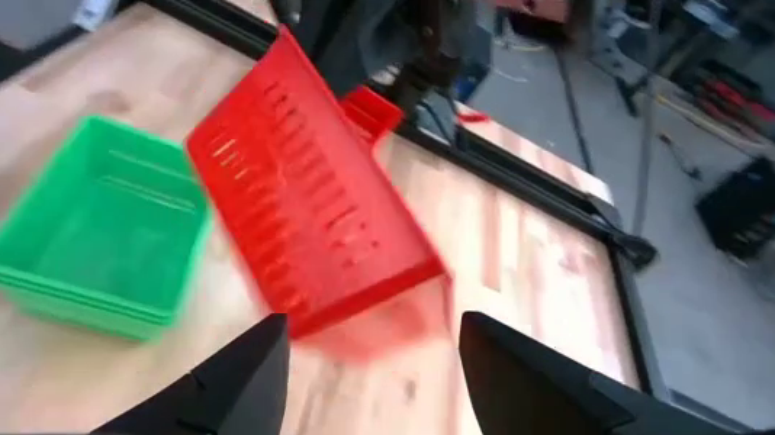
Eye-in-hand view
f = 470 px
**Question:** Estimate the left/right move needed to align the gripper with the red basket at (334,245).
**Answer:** Left: 13 mm.

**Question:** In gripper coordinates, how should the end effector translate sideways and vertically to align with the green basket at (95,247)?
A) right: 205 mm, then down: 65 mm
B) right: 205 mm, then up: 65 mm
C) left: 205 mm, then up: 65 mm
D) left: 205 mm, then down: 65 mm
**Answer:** D

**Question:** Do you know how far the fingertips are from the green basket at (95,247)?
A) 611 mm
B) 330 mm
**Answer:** B

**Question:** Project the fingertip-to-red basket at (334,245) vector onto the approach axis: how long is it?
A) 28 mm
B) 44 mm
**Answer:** B

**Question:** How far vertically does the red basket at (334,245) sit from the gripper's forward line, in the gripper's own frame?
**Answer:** Up: 8 mm.

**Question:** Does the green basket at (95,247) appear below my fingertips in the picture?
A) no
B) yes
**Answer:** A

